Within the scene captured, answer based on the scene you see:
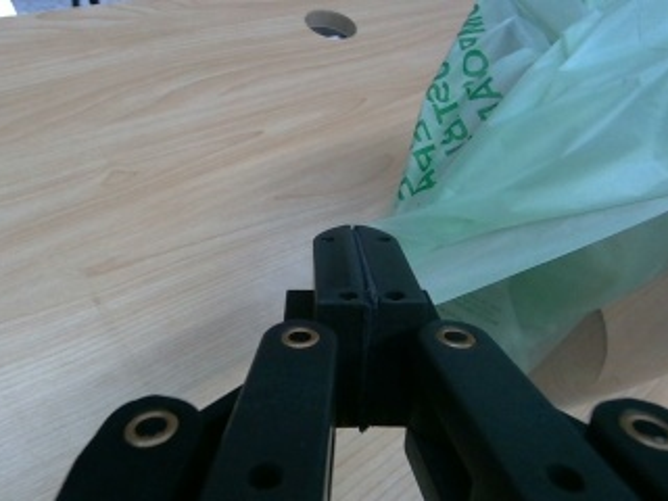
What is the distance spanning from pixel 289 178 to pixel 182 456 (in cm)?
25.5

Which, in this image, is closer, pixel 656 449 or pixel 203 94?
pixel 656 449

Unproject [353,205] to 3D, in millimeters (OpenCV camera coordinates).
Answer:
(12, -29, 297)

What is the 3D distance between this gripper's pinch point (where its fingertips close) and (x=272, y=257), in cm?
15.0

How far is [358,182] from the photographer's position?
1.018 ft

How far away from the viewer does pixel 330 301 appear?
8.1 centimetres

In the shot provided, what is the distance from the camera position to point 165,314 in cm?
22.5

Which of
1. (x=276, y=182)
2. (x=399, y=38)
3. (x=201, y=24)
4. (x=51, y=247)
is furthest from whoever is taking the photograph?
(x=399, y=38)

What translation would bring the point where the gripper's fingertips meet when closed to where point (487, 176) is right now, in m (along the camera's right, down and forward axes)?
(0.044, -0.031, 0.030)

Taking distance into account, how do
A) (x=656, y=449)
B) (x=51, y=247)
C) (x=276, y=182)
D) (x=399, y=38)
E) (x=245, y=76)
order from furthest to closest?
(x=399, y=38), (x=245, y=76), (x=276, y=182), (x=51, y=247), (x=656, y=449)

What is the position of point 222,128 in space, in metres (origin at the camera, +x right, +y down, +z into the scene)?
(-0.078, -0.085, 0.312)

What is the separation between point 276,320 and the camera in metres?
0.237

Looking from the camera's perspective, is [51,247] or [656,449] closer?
[656,449]

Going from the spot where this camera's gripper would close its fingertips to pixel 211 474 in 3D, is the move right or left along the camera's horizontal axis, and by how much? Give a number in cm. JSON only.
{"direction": "left", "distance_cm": 1.6}

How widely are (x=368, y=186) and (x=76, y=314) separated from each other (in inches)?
7.57

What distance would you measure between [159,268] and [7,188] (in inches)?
4.00

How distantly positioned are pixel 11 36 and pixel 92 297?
23.8 cm

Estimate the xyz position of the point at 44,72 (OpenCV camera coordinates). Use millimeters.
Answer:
(-203, -126, 306)

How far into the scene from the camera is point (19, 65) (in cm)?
30.4

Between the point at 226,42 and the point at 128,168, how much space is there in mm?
161

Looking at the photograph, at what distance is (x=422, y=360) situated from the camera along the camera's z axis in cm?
7.3

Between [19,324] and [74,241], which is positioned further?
[74,241]

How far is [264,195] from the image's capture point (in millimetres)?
285

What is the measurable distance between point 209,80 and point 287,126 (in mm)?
72

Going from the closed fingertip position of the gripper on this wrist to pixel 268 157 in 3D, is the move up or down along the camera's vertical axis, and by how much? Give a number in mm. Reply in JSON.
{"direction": "up", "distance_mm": 70}

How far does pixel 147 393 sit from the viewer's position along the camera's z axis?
0.661 ft

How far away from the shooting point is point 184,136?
29.9 centimetres
